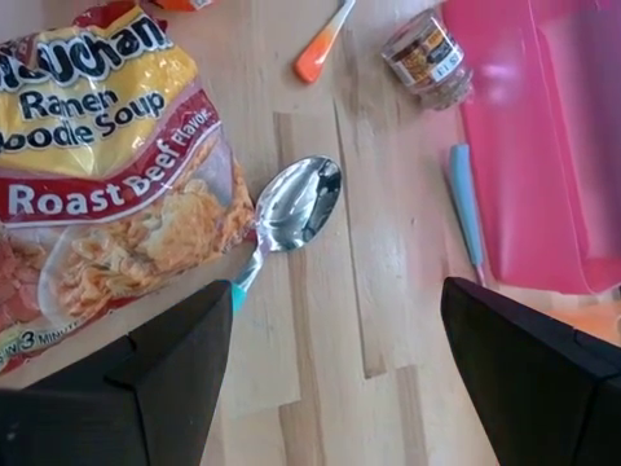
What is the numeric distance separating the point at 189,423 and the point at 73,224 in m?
0.09

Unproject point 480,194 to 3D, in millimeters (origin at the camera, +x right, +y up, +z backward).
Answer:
(131, 29, -325)

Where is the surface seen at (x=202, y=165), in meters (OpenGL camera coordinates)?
(-0.044, 0.028, -0.172)

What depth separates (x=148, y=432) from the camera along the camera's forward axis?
6.4 cm

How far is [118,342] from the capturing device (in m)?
0.07

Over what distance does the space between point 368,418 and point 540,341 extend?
0.19 meters

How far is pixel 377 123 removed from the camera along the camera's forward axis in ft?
0.91

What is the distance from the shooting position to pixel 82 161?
5.42 inches

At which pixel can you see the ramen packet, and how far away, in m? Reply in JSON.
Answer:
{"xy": [65, 194], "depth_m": 0.134}

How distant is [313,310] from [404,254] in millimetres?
79

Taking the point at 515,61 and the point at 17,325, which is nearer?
the point at 17,325

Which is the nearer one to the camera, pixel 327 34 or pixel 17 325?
pixel 17 325

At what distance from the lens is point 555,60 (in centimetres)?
43.2

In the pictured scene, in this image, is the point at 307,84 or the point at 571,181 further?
the point at 571,181

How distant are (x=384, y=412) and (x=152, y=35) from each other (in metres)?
0.23

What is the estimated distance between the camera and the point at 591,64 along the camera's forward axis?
420 millimetres

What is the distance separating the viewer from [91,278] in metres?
0.14

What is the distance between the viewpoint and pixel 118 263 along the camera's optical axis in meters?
0.15
